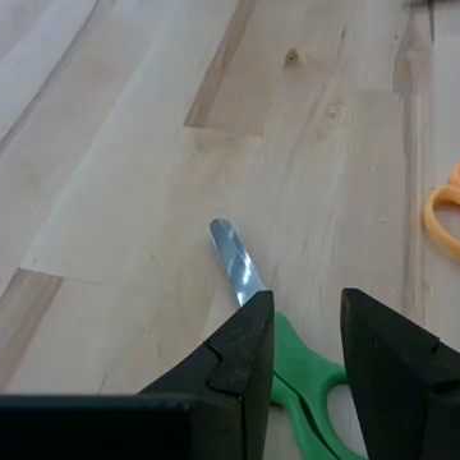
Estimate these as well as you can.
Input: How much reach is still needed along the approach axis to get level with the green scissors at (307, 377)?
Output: 2.5 cm
